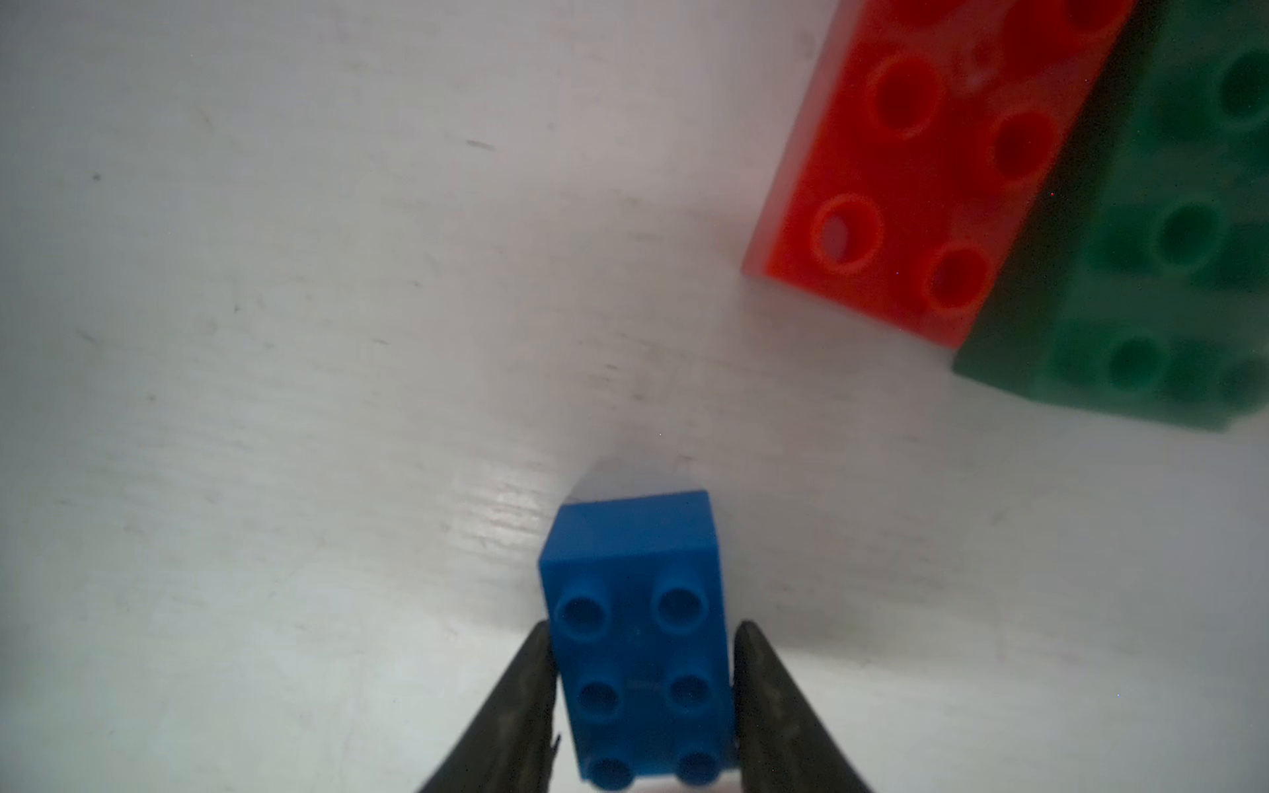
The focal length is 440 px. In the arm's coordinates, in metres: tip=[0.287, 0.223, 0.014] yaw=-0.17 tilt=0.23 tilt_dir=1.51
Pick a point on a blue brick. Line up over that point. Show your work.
Blue brick: at (640, 646)
Spot straight below the gripper: (642, 647)
Offset right in the picture ≈ 0.000 m
Offset up in the picture ≈ 0.012 m
Picture right, in the arm's axes = (cos(yaw), sin(yaw)) = (cos(-0.17), sin(-0.17)) = (0.986, -0.169)
Picture up, in the arm's axes = (-sin(yaw), cos(yaw)) = (0.169, 0.986)
Move = offset right * picture right + offset up * picture up = 0.000 * (0.986, -0.169) + 0.012 * (0.169, 0.986) = (0.002, 0.012) m
New position = tip + move = (0.287, 0.223) + (0.002, 0.012) = (0.289, 0.235) m
Length of the move = sqrt(0.002^2 + 0.012^2) = 0.012 m
Lined up to begin with (within 0.02 m)? 0.012 < 0.02, so yes
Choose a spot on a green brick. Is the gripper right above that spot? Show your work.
Green brick: at (1166, 240)
Spot straight below the gripper: (642, 647)
Offset right in the picture ≈ 0.074 m
Offset up in the picture ≈ 0.078 m
Picture right, in the arm's axes = (cos(yaw), sin(yaw)) = (cos(-0.17), sin(-0.17)) = (0.986, -0.169)
Picture up, in the arm's axes = (-sin(yaw), cos(yaw)) = (0.169, 0.986)
Move = offset right * picture right + offset up * picture up = 0.074 * (0.986, -0.169) + 0.078 * (0.169, 0.986) = (0.086, 0.064) m
New position = tip + move = (0.287, 0.223) + (0.086, 0.064) = (0.373, 0.287) m
Length of the move = sqrt(0.086^2 + 0.064^2) = 0.107 m
Lined up (within 0.02 m)? 0.107 >= 0.02, so no
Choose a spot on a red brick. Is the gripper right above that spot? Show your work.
Red brick: at (914, 171)
Spot straight below the gripper: (642, 647)
Offset right in the picture ≈ 0.036 m
Offset up in the picture ≈ 0.085 m
Picture right, in the arm's axes = (cos(yaw), sin(yaw)) = (cos(-0.17), sin(-0.17)) = (0.986, -0.169)
Picture up, in the arm's axes = (-sin(yaw), cos(yaw)) = (0.169, 0.986)
Move = offset right * picture right + offset up * picture up = 0.036 * (0.986, -0.169) + 0.085 * (0.169, 0.986) = (0.050, 0.078) m
New position = tip + move = (0.287, 0.223) + (0.050, 0.078) = (0.337, 0.301) m
Length of the move = sqrt(0.050^2 + 0.078^2) = 0.093 m
Lined up (within 0.02 m)? 0.093 >= 0.02, so no
